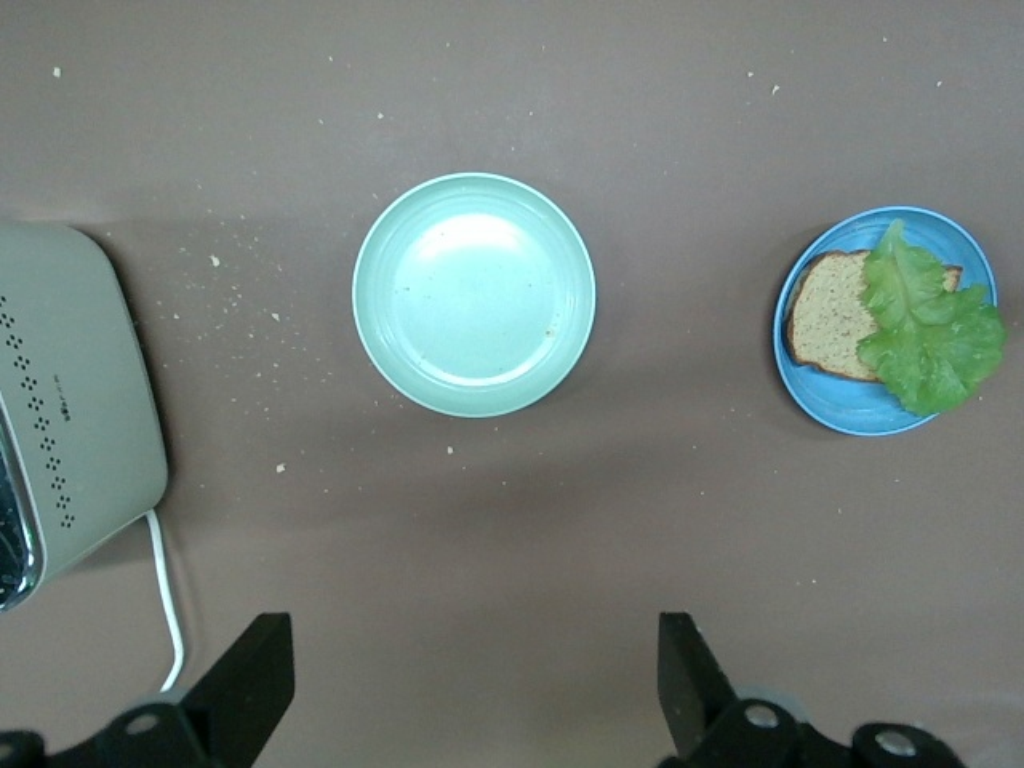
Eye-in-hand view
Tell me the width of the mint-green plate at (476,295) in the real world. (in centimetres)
It measures about 19.9 centimetres.

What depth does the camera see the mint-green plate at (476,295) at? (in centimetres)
That's 52.4 centimetres.

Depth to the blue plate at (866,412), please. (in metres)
That's 0.558 metres.

